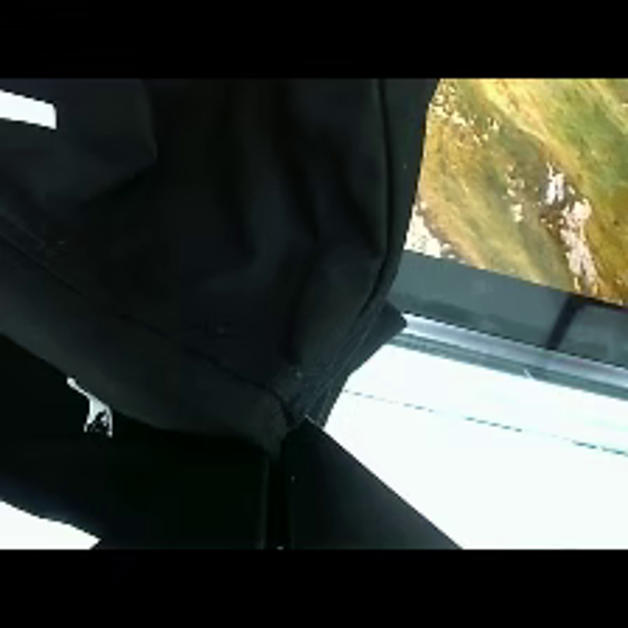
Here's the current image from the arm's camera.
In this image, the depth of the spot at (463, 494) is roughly 0.465 metres.
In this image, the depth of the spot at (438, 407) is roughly 0.434 metres.
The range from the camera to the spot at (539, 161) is 0.362 metres.
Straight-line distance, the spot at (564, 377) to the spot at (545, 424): 0.037 metres.
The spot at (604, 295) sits 0.396 metres from the camera.
